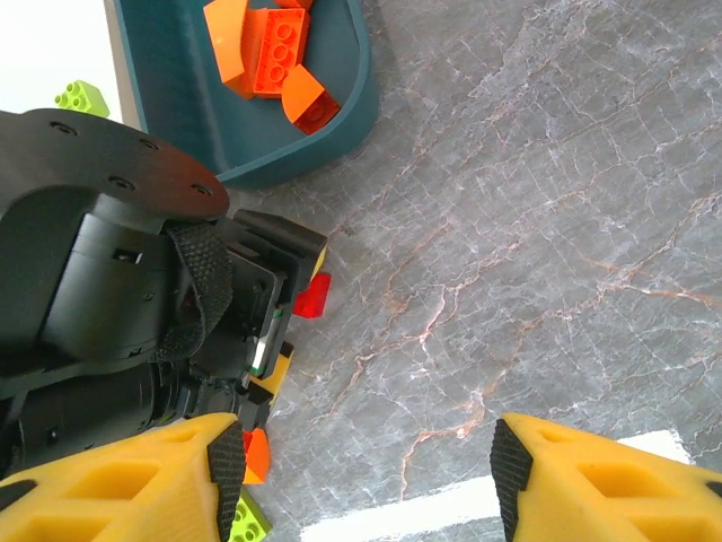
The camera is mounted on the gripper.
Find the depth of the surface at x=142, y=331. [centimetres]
13.2
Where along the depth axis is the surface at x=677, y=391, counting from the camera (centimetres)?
25.0
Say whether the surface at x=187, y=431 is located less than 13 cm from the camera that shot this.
yes
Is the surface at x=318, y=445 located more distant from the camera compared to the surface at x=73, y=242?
yes
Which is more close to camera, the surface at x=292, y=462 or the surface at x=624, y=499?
surface at x=624, y=499
